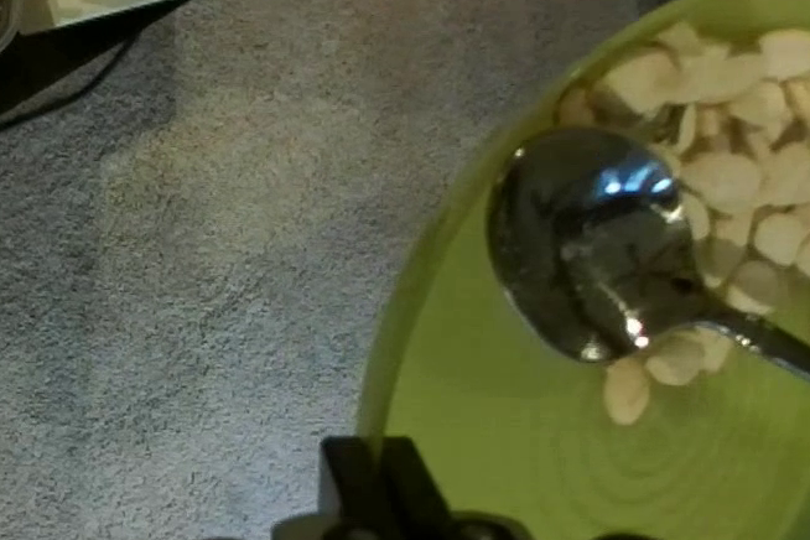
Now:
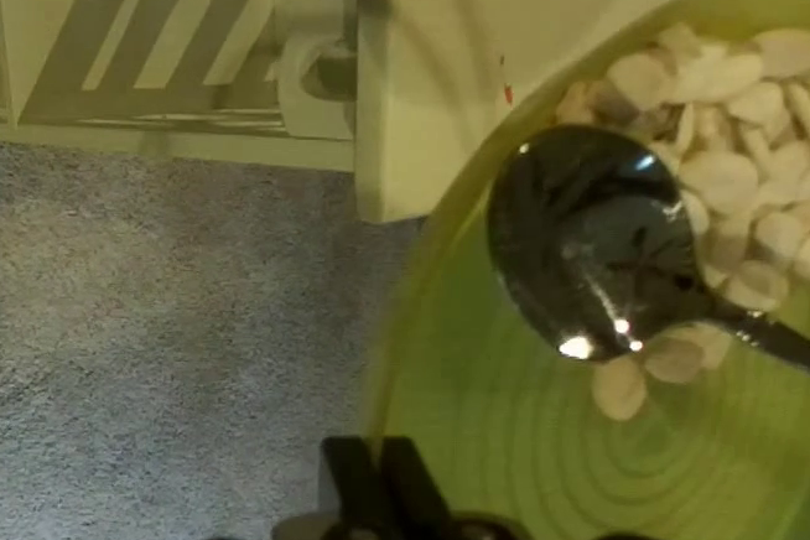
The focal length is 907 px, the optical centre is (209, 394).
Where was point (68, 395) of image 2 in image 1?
[283, 299]
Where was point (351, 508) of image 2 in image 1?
on the gripper
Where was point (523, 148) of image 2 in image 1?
moved
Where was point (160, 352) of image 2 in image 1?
[373, 240]
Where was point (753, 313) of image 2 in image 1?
moved
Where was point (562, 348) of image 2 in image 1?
moved
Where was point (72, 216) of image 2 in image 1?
[267, 102]
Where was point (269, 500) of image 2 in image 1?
hidden
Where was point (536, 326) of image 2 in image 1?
moved
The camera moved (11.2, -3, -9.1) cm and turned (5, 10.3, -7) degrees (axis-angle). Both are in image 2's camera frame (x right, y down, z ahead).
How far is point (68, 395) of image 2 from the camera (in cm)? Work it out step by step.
In image 1: (283, 299)
Lens distortion: small
With the camera's turn undone = (283, 299) rotated by (-5, -10.3, 7) degrees = (126, 378)
Shift in x = 126 - 68 = 58 px
Pixels from centre = 126 - 209 = -83 px
Depth = (focal length * move right - pixels from centre * move ahead) / shift = (907 * 11.2 - (-83) * (-9.1)) / 58 = (10158.4 - 755.3) / 58 = 9403.1 / 58 = 162.1 cm
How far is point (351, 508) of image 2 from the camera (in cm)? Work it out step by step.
In image 1: it moves with the camera, so can't triangulate
Depth ~ 13.9 cm
